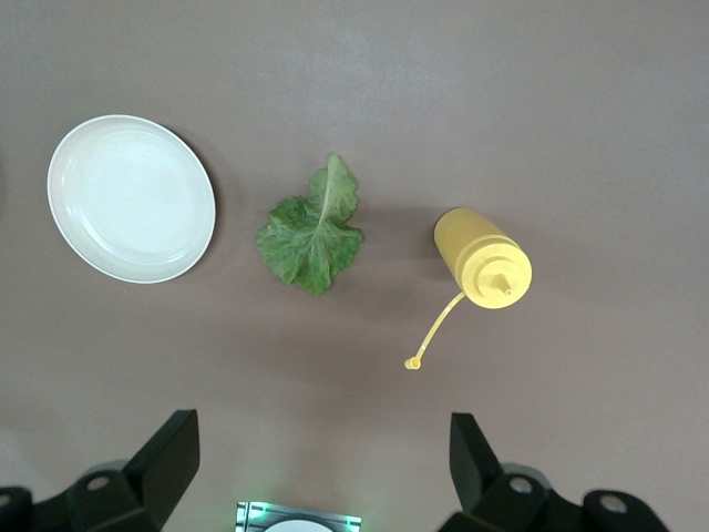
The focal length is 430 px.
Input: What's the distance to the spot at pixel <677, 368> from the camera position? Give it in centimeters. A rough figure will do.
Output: 58 cm
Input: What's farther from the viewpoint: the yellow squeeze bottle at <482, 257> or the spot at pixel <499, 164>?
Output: the spot at pixel <499, 164>
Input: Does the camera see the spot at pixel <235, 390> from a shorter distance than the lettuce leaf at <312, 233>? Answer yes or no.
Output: no
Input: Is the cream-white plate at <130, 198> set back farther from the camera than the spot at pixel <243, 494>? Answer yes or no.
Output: no
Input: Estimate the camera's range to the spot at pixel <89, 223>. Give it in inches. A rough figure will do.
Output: 21 in
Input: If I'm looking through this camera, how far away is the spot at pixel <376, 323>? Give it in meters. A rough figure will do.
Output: 0.57 m
